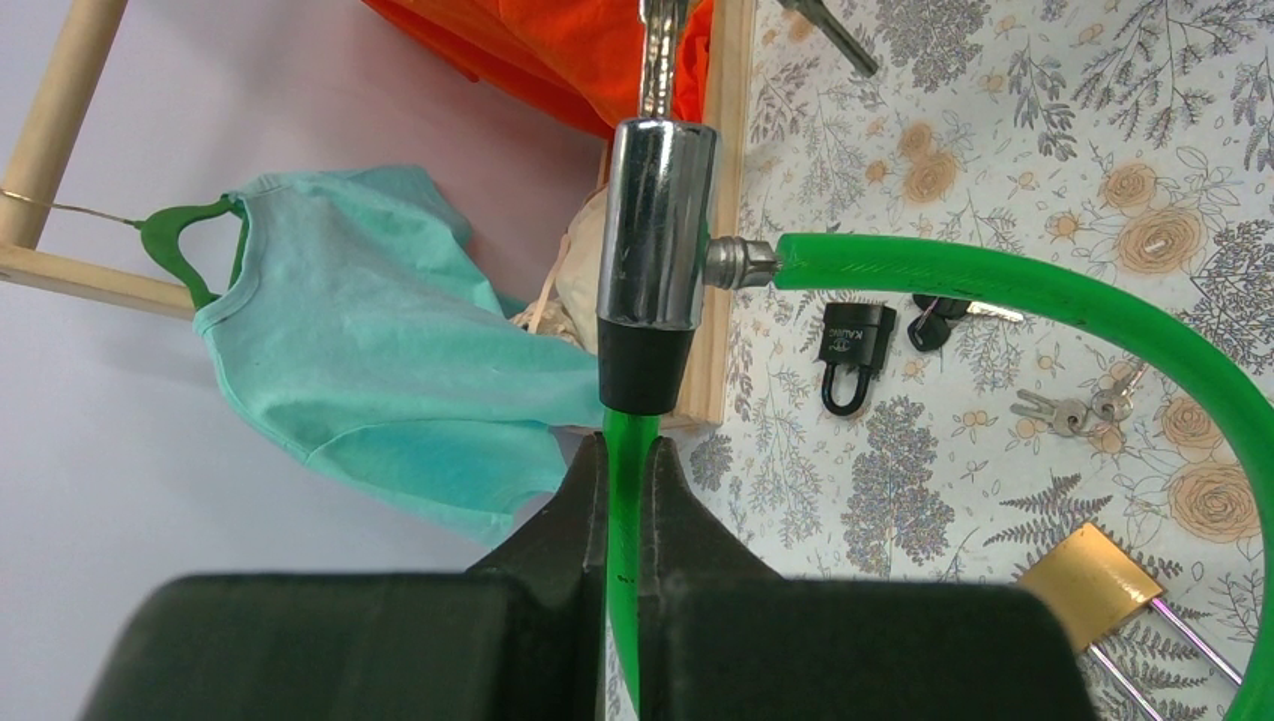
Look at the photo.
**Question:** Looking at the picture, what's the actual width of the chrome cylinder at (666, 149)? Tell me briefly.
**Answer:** 2.0 centimeters, roughly.

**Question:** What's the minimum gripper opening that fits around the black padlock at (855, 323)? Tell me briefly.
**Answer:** 5.1 centimeters, roughly.

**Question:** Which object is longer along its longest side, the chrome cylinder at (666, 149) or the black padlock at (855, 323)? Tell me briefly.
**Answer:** The black padlock, at its longest.

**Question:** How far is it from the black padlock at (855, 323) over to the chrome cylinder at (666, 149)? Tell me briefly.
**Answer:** It's about 41.3 centimeters.

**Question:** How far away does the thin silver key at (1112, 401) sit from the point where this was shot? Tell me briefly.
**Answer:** Estimated at 36.3 centimeters.

